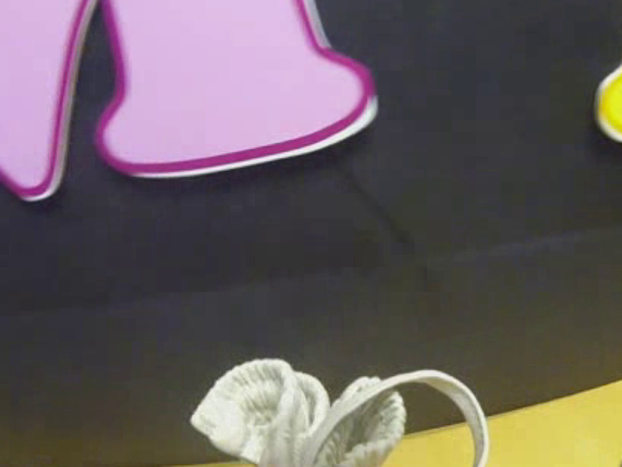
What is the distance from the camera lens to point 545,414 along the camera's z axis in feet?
1.62

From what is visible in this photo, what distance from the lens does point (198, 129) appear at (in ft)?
1.10

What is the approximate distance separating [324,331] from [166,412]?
19.1 cm

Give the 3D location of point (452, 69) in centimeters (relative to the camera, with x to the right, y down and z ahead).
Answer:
(10.5, -14.2, 34.2)

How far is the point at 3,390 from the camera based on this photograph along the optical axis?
407 mm

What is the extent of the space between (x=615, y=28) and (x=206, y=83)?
0.34m

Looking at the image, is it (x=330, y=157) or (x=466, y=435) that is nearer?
(x=330, y=157)

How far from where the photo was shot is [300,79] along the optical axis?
1.086ft

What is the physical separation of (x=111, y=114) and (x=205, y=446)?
0.40 m

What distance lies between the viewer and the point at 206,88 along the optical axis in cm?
32.4

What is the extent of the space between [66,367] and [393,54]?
0.42 metres

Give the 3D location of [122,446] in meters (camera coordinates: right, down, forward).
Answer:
(-0.209, 0.259, 0.462)

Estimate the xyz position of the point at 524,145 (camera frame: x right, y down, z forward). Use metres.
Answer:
(0.176, -0.087, 0.376)

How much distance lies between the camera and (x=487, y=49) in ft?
1.10

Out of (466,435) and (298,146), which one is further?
(466,435)

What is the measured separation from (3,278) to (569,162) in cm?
50.3

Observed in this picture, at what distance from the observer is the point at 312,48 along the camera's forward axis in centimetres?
32.2

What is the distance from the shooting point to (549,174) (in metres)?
0.39

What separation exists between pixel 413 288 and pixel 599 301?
0.751 feet

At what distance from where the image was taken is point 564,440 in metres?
0.44
